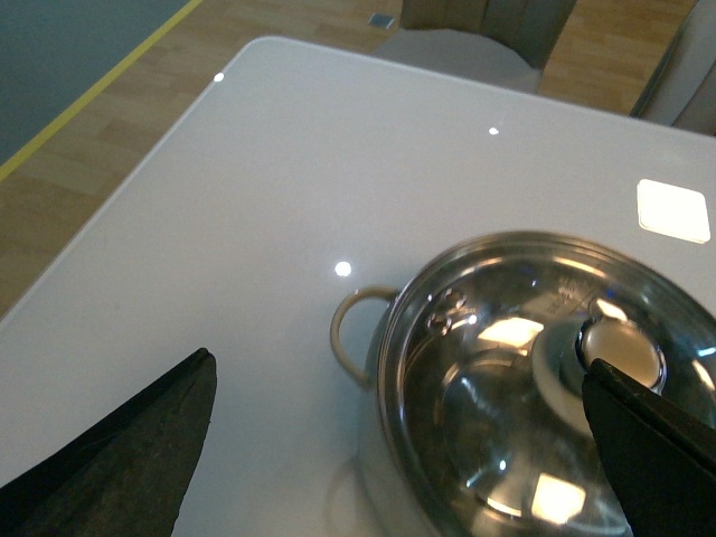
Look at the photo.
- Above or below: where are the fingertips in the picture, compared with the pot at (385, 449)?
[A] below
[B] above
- B
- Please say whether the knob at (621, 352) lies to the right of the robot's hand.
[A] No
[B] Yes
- B
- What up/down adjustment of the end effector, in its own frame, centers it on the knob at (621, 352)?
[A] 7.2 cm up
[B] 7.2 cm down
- B
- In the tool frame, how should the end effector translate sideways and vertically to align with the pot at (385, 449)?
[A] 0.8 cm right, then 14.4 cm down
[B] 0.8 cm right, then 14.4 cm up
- A
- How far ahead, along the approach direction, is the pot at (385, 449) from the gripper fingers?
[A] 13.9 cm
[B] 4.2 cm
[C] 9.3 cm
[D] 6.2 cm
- C
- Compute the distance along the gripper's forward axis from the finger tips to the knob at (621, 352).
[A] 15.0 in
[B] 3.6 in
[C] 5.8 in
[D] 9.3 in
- B
